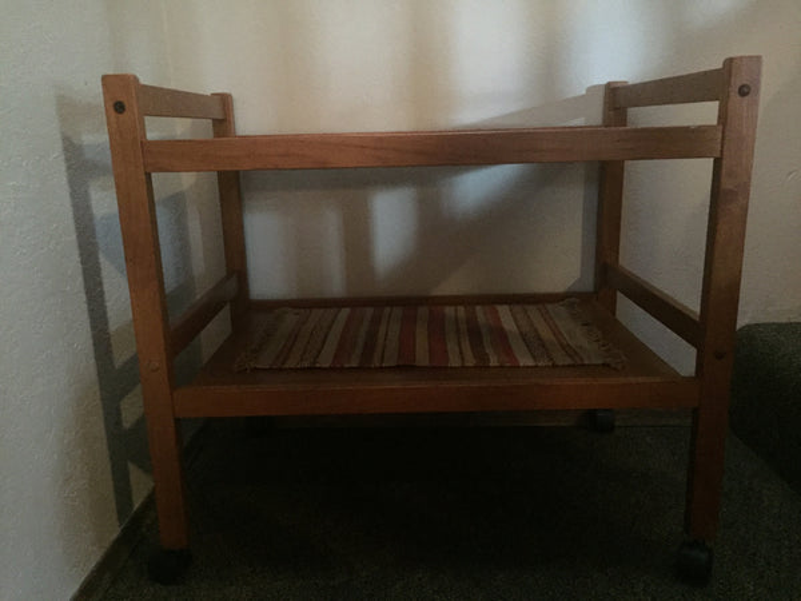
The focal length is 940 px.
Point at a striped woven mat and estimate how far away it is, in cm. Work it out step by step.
Pixel: (430, 337)
Edges: (240, 355), (614, 350)
Size in pixels = sqrt((614 - 240)^2 + (355 - 350)^2) = 374 px
Real size: about 49.8 cm
Distance from the camera = focal length * real size / size in pixels = 940 * 49.8 / 374 = 125.2 cm
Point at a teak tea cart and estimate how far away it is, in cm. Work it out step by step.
Pixel: (439, 382)
Edges: (130, 286), (738, 270)
Size in pixels = sqrt((738 - 130)^2 + (286 - 270)^2) = 608 px
Real size: about 69.5 cm
Distance from the camera = focal length * real size / size in pixels = 940 * 69.5 / 608 = 107.5 cm
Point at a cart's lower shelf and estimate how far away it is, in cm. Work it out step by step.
Pixel: (435, 382)
Edges: (175, 394), (696, 378)
Size in pixels = sqrt((696 - 175)^2 + (394 - 378)^2) = 521 px
Real size: about 59.8 cm
Distance from the camera = focal length * real size / size in pixels = 940 * 59.8 / 521 = 107.9 cm
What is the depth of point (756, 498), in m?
1.261
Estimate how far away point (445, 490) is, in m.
1.300
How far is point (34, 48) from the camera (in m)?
1.028
